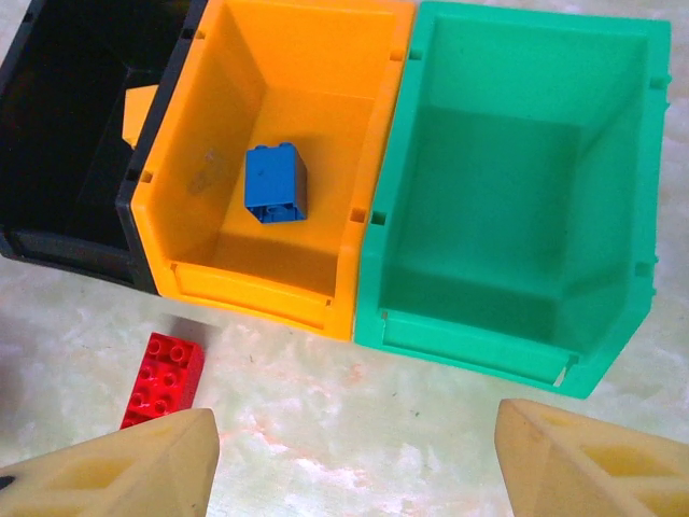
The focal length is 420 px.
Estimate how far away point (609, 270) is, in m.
0.189
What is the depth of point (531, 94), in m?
0.250
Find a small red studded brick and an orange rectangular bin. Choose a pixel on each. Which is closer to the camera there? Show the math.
Small red studded brick: at (162, 377), depth ≈ 24.8 cm
Orange rectangular bin: at (291, 75), depth ≈ 29.0 cm
Compare the depths: 24.8 < 29.0
Answer: small red studded brick
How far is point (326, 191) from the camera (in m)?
0.283
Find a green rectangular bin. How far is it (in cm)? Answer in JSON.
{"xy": [517, 162], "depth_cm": 26.8}
